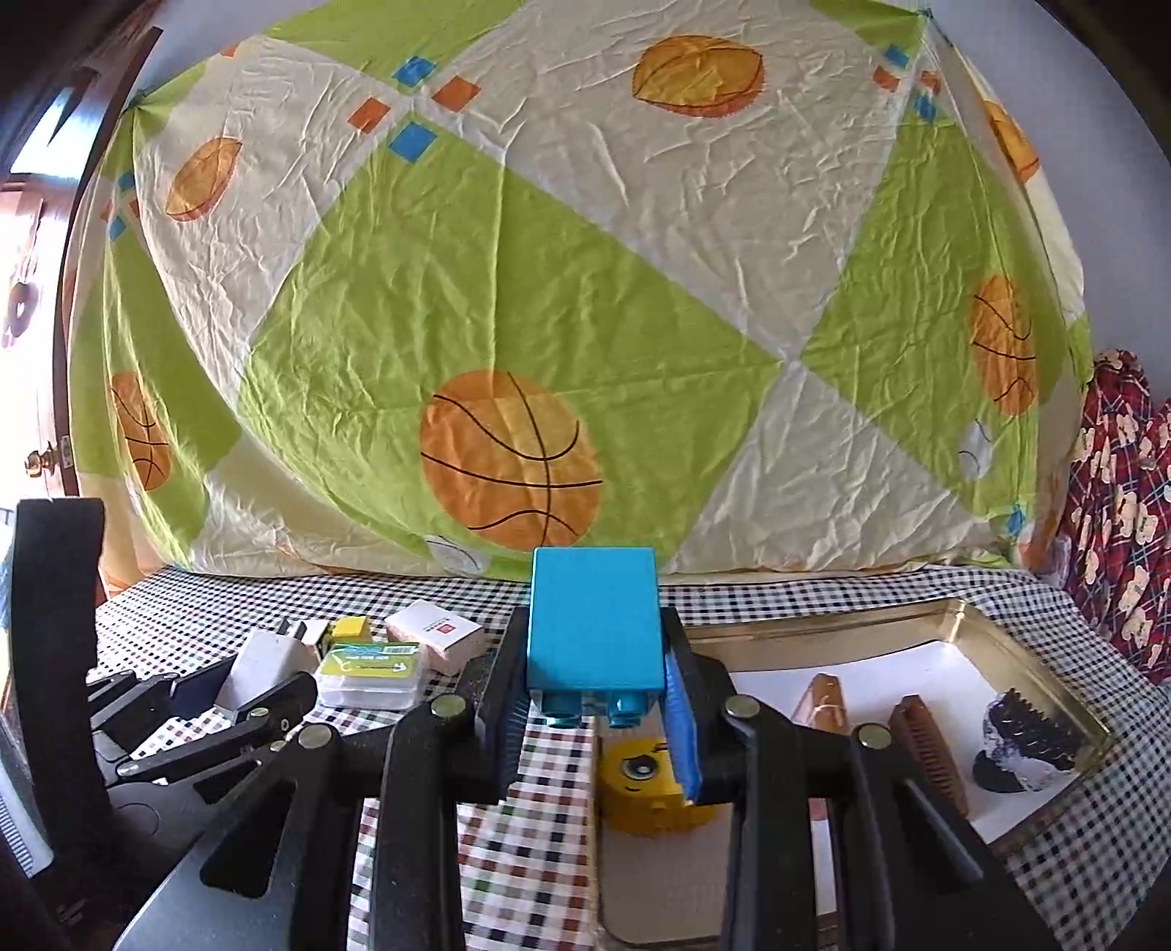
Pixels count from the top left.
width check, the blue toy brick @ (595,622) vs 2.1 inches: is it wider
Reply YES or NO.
NO.
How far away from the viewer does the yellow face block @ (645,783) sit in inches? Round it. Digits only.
7
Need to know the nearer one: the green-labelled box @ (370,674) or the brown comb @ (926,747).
brown comb
